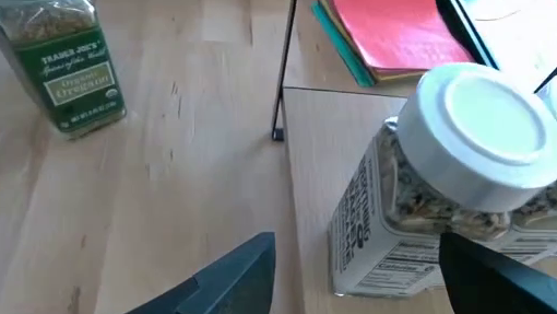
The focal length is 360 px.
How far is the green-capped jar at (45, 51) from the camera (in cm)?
18.8
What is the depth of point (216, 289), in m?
0.069
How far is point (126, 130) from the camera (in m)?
0.240
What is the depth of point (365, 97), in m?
0.247
